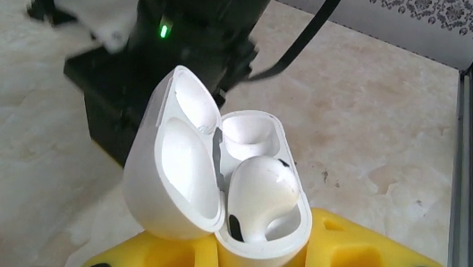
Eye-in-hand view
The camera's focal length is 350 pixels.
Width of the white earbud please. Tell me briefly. 1.4 cm wide.
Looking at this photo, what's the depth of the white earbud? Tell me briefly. 7.2 cm from the camera.
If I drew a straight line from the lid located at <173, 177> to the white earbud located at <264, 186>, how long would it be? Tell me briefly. Somewhere around 1.8 cm.
